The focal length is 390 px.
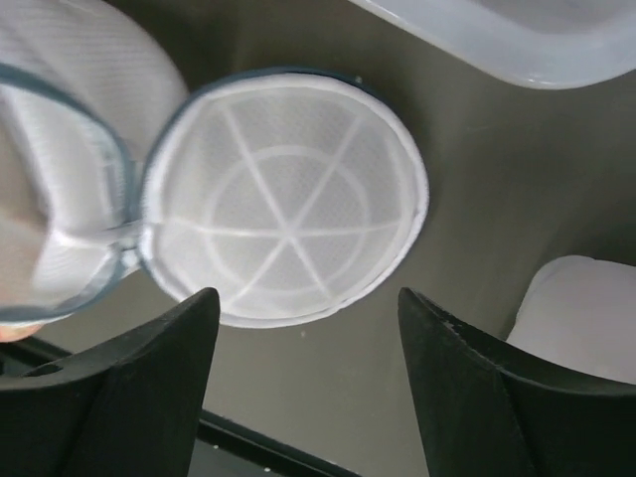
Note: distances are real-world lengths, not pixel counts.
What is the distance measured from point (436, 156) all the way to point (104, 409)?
20.3 cm

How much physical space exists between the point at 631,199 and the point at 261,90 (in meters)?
0.20

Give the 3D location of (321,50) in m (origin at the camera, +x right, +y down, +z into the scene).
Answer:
(0.002, -0.105, 0.212)

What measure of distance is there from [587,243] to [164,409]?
0.776 ft

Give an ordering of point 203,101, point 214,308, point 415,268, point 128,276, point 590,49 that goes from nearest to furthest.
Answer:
point 590,49
point 214,308
point 203,101
point 415,268
point 128,276

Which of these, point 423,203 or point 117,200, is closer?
point 117,200

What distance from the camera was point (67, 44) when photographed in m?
0.15

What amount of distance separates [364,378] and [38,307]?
21.7 centimetres

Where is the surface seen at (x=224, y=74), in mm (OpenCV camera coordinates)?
(-55, -99, 228)

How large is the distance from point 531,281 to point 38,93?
268 mm

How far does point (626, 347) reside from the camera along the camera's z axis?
158 mm

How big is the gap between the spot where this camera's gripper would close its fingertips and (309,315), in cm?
10.0

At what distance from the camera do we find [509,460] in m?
0.07

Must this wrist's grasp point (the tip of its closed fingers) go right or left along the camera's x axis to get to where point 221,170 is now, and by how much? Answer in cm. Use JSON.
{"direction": "left", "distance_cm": 4.5}

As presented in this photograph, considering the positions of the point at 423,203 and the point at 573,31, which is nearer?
the point at 573,31

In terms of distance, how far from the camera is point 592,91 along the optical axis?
0.634 feet

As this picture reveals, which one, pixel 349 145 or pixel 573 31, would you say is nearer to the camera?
pixel 573 31

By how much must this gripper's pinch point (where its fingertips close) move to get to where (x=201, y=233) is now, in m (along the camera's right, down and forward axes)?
(-0.058, -0.025, 0.057)

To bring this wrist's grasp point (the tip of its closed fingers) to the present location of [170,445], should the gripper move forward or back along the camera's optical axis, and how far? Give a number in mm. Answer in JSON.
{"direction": "back", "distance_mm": 51}

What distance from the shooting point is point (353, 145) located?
0.646 ft

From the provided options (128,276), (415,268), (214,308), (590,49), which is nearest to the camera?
(590,49)

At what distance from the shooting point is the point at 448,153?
0.22m

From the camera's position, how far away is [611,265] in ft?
0.68

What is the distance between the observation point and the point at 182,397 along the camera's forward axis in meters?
0.11

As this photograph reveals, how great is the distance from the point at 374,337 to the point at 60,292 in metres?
0.20

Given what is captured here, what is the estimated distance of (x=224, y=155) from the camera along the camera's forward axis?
192 mm

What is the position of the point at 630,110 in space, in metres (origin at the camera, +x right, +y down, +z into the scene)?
(0.157, -0.066, 0.193)
